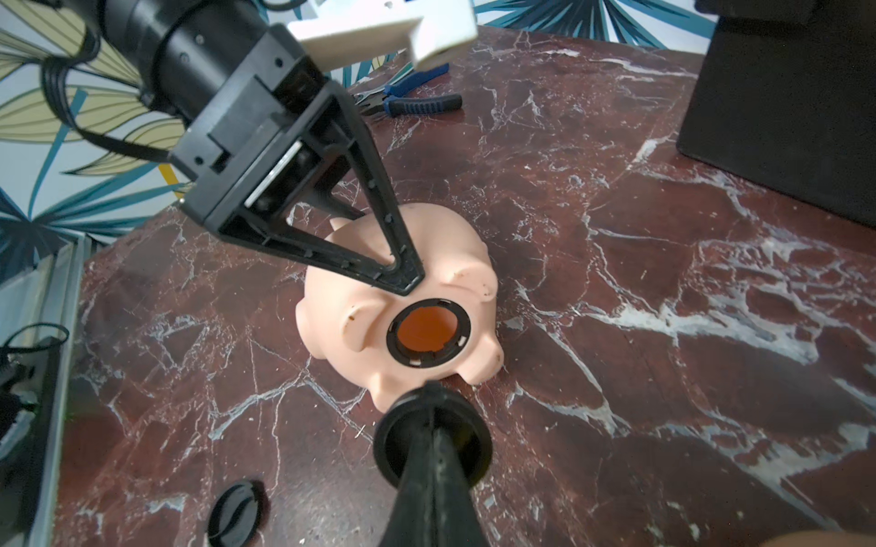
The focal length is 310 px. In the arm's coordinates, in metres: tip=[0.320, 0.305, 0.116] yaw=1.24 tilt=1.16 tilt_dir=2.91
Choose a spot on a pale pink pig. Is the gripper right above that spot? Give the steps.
Pale pink pig: pixel (440, 246)
Spot straight below the gripper: (472, 488)
Gap right in the picture ≈ 0.004 m
Gap up in the picture ≈ 0.081 m
Picture right, in the arm's axes = (cos(yaw), sin(yaw)) = (cos(1.24), sin(1.24)) = (0.325, 0.946)
Picture up, in the arm's axes = (-sin(yaw), cos(yaw)) = (-0.946, 0.325)
Move = gap right × picture right + gap up × picture up = 0.004 × (0.325, 0.946) + 0.081 × (-0.946, 0.325) = (-0.075, 0.030) m
Goal = tip + move = (0.320, 0.305) + (-0.075, 0.030) = (0.245, 0.335) m
Length of the move = √((-0.075)² + 0.030²) = 0.081 m
Lined up (within 0.02 m)? 0.081 ≥ 0.02, so no
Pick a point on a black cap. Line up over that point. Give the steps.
Black cap: pixel (393, 450)
Spot straight below the gripper: (472, 488)
Gap right in the picture ≈ -0.011 m
Gap up in the picture ≈ -0.002 m
Picture right, in the arm's axes = (cos(yaw), sin(yaw)) = (cos(1.24), sin(1.24)) = (0.325, 0.946)
Picture up, in the arm's axes = (-sin(yaw), cos(yaw)) = (-0.946, 0.325)
Move = gap right × picture right + gap up × picture up = -0.011 × (0.325, 0.946) + (-0.002) × (-0.946, 0.325) = (-0.002, -0.011) m
Goal = tip + move = (0.320, 0.305) + (-0.002, -0.011) = (0.318, 0.294) m
Length of the move = √((-0.002)² + (-0.011)²) = 0.011 m
Already lined up (within 0.02 m)? 0.011 < 0.02, so yes
